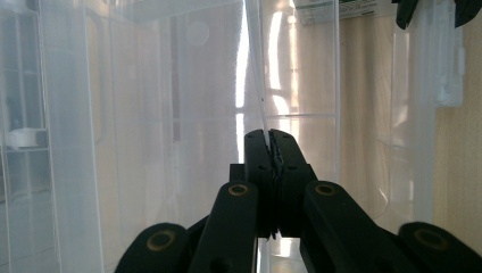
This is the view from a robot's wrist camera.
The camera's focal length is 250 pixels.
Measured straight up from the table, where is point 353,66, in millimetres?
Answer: 0 millimeters
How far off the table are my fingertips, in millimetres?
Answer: 180 millimeters
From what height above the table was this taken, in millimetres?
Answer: 287 millimeters
